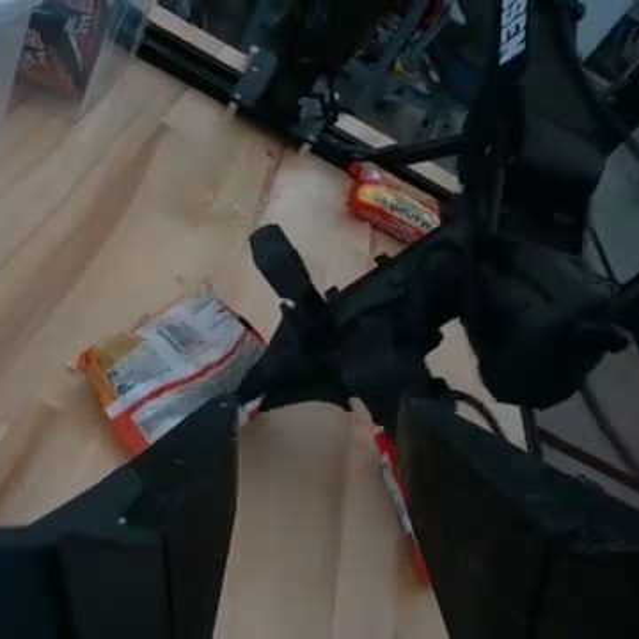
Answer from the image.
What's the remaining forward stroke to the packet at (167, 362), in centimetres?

26.4 centimetres.

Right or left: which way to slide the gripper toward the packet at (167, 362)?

Left.

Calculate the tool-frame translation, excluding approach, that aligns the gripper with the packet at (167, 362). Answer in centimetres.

Left 8.3 centimetres, down 10.3 centimetres.

